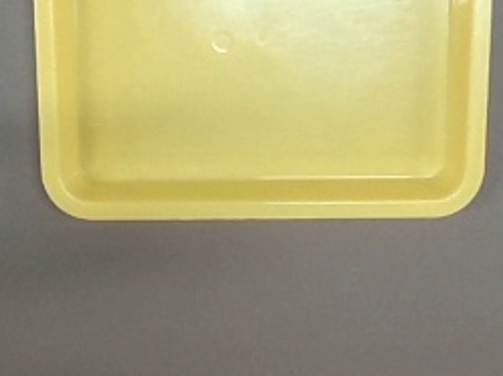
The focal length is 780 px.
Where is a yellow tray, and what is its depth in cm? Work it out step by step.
Pixel: (265, 27)
Edges: (37, 39), (490, 35)
Size in the image = sqrt((490 - 37)**2 + (39 - 35)**2) = 453 px
Physical size ~ 33.2 cm
Depth = focal length * physical size / size in the image = 780 * 33.2 / 453 = 57.2 cm
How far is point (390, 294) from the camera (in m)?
0.626
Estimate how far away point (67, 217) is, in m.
0.620
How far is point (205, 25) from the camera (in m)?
0.596
